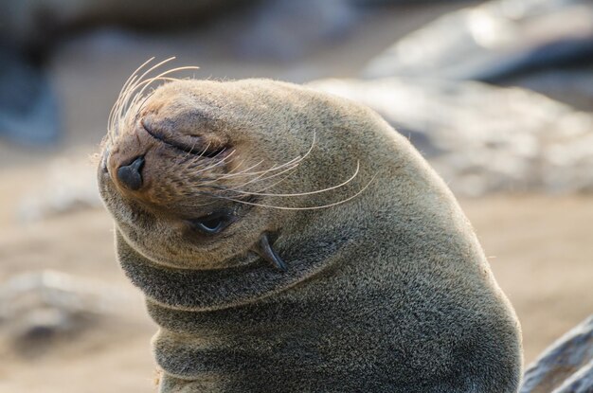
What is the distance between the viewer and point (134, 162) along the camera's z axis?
2643 millimetres

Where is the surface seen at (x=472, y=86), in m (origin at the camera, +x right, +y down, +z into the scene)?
(2.37, -1.48, 12.79)

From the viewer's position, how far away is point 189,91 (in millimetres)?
2791

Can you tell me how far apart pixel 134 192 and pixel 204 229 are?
0.72 ft

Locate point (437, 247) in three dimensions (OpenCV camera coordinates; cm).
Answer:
(43, 16, 289)

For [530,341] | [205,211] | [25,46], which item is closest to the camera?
[205,211]

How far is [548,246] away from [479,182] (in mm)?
2233

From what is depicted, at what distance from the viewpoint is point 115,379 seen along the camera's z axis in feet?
21.0

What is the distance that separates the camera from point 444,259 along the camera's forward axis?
2883 mm

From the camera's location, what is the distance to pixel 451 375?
2.81 metres

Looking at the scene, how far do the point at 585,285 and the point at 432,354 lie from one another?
416 centimetres

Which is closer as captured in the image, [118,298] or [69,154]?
[118,298]

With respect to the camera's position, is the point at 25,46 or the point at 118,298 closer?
the point at 118,298

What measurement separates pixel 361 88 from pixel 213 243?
8966 millimetres

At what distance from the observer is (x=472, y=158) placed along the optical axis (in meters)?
10.4

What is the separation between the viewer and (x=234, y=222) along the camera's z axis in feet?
9.00

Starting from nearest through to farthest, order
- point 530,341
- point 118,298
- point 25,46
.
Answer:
1. point 530,341
2. point 118,298
3. point 25,46

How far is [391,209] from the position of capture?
2895 millimetres

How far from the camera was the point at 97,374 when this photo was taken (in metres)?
6.57

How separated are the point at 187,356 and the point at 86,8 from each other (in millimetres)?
15209

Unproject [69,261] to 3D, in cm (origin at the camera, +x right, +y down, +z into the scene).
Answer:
(-217, 62, 906)

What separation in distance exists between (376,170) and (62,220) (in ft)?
25.9

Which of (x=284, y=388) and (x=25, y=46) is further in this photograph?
(x=25, y=46)
